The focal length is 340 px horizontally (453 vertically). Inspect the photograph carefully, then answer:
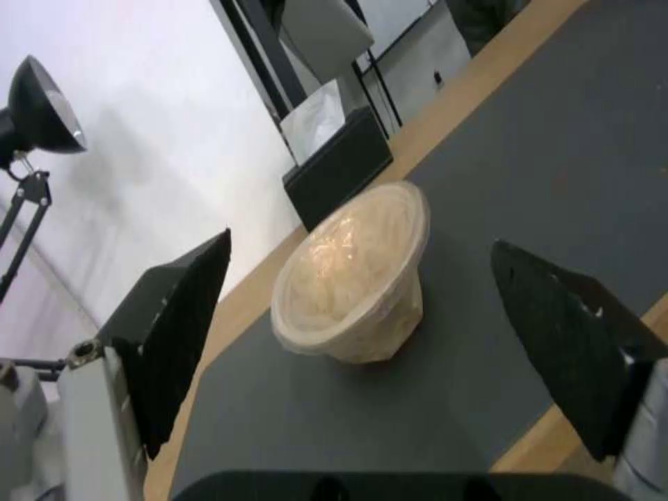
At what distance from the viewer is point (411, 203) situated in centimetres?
28.3

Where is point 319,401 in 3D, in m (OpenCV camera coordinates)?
(-0.013, 0.102, 0.309)

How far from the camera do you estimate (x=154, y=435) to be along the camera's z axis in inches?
3.18

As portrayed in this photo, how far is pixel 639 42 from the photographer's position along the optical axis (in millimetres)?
363

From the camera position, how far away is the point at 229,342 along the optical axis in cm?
55.2

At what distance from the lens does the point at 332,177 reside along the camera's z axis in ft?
2.07

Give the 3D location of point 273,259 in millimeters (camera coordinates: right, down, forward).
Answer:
(-128, 12, 731)

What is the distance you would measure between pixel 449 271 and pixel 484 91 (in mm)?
371

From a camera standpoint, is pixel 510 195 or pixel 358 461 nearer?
pixel 358 461

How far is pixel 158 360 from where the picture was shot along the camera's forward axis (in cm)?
8.1

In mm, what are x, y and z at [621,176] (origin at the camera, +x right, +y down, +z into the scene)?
(219, -43, 254)

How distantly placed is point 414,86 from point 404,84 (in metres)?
0.09

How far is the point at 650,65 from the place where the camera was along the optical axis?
0.32 m

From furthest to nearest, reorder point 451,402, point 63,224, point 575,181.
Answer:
1. point 63,224
2. point 575,181
3. point 451,402

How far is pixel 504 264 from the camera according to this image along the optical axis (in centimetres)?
11.5

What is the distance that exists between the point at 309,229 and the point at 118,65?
1.527 feet

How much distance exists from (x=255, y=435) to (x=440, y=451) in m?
0.20

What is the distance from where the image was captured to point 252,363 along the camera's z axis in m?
0.45

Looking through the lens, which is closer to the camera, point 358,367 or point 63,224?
point 358,367

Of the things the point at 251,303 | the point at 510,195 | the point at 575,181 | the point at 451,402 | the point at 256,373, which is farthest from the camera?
the point at 251,303

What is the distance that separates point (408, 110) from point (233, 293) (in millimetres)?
2597

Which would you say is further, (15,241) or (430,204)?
(15,241)

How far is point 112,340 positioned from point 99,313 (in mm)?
829
